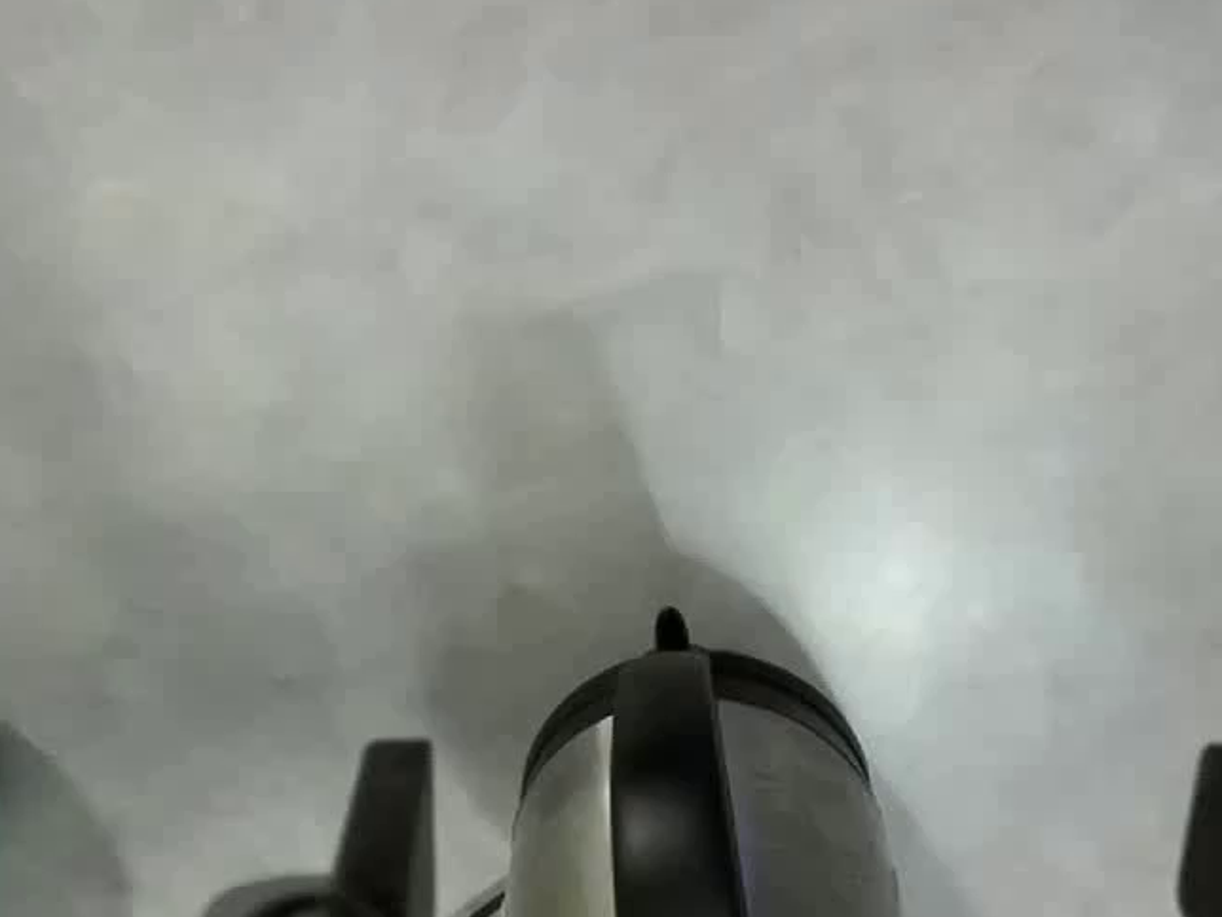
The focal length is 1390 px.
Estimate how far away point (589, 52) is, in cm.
51.6
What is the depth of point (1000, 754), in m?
0.625
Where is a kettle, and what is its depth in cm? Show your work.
Position in the image: (805, 876)
Opposite edges: (513, 837), (895, 875)
Size in the image = √((895 − 513)² + (875 − 837)²) = 384 px
True size ≈ 14.6 cm
Distance = focal length × true size / size in the image = 1390 × 14.6 / 384 = 52.8 cm
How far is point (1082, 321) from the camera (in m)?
0.543
